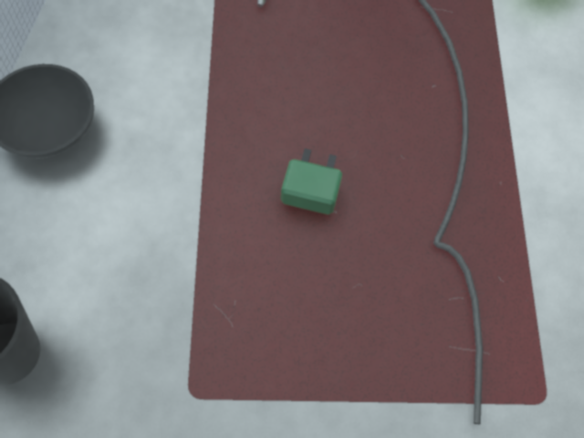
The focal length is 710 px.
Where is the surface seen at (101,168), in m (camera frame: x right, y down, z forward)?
(-0.163, -0.043, 0.612)

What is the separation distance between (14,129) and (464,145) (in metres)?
0.392

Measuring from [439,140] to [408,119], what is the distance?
0.033 meters

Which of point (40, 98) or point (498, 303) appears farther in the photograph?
point (40, 98)

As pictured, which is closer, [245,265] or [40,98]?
[245,265]

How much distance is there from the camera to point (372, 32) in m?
0.683

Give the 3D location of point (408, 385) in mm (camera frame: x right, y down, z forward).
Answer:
(89, 127, 544)

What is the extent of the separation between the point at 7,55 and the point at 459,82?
727 millimetres

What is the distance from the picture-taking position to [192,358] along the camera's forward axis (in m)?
0.546

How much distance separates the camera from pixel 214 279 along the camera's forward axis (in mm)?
573

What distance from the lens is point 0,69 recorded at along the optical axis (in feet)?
3.489

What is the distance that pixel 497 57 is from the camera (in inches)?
26.65

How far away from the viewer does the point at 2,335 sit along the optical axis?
0.544 meters

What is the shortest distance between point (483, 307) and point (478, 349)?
0.037 m

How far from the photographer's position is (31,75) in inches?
24.58

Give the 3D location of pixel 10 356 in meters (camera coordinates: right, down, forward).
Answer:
(-0.186, 0.091, 0.473)

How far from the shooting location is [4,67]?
1072 millimetres

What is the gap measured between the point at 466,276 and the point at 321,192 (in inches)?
5.33

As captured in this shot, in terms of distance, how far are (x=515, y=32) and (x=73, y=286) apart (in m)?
0.470

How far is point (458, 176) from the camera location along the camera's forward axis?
24.24 inches
